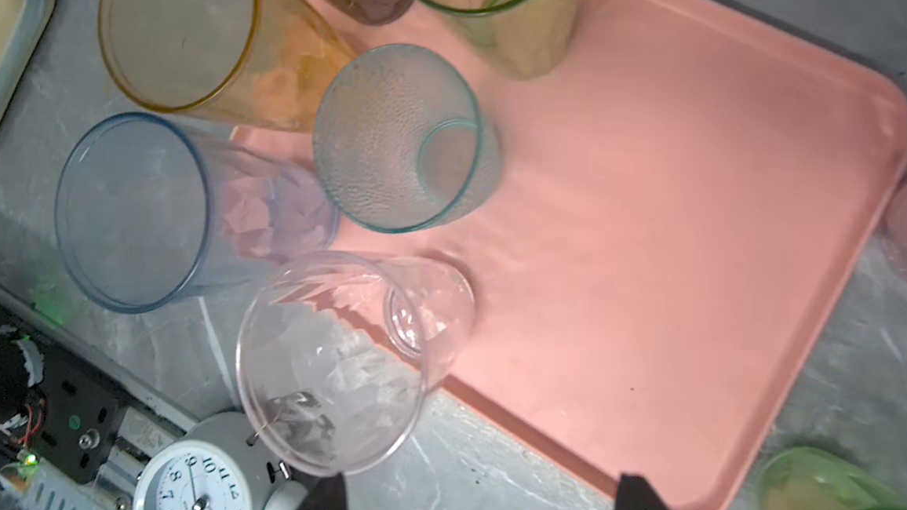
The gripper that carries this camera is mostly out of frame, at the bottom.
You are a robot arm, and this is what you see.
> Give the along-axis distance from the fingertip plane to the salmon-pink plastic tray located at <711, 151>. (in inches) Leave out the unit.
9.1
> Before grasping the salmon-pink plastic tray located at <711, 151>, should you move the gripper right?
yes
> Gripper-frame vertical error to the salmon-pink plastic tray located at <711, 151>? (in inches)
down 0.9
